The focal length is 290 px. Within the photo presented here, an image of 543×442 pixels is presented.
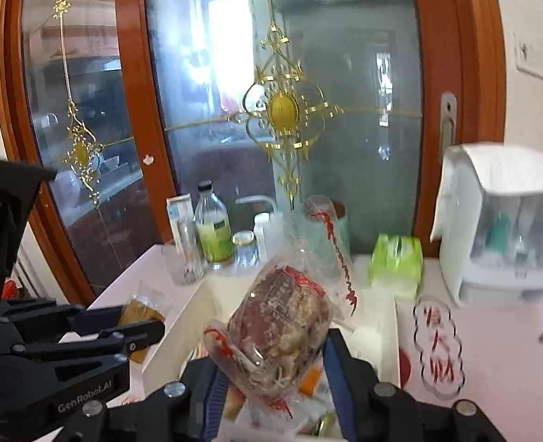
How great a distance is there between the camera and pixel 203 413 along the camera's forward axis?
6.5cm

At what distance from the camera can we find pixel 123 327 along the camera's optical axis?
5.54 inches

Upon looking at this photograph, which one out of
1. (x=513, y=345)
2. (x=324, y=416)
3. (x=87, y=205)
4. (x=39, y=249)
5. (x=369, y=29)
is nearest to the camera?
(x=324, y=416)

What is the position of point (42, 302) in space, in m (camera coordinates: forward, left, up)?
(0.133, 0.151, -0.046)

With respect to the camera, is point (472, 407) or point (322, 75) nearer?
point (472, 407)

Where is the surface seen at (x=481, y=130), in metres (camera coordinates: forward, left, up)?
(0.441, -0.422, 0.205)

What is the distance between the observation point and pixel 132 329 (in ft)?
0.48

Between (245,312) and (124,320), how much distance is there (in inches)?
4.47

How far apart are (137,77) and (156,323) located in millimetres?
648

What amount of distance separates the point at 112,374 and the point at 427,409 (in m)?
0.12

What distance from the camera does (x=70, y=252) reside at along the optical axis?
103.0 cm

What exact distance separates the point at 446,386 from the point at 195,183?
68.7 cm

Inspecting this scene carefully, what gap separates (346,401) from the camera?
0.07m

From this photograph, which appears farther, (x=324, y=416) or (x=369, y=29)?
(x=369, y=29)

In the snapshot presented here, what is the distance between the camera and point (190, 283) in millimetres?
608

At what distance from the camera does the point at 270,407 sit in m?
0.10

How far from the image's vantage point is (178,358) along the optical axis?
0.37 m

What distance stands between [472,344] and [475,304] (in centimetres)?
9.9

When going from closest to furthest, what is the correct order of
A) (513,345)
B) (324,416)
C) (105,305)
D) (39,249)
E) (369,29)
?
(324,416)
(513,345)
(369,29)
(105,305)
(39,249)

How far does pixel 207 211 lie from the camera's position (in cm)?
61.0

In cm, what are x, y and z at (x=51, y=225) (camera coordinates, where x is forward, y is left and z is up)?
(98.3, 97.7, 2.1)

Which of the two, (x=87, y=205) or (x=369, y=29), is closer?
(x=369, y=29)
